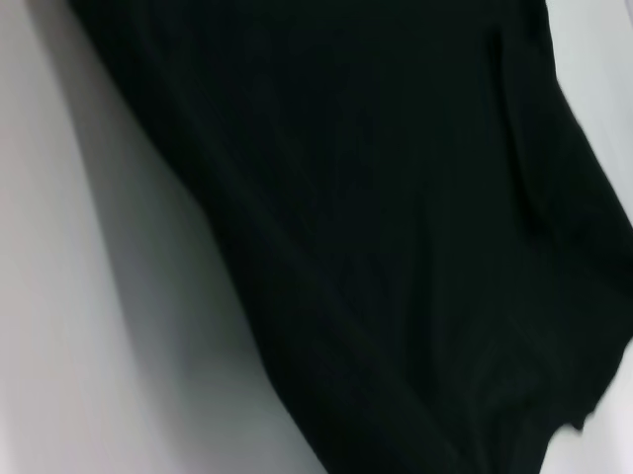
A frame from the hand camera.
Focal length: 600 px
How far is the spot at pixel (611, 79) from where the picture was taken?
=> Around 68.1 centimetres.
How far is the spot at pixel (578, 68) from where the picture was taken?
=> Around 60.1 centimetres.
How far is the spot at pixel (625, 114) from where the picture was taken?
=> Around 68.8 centimetres.
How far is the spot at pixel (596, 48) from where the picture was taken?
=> Around 66.7 centimetres.
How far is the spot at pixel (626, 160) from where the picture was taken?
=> Around 64.5 centimetres.
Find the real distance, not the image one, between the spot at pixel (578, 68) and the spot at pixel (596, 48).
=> Roughly 9.3 centimetres.
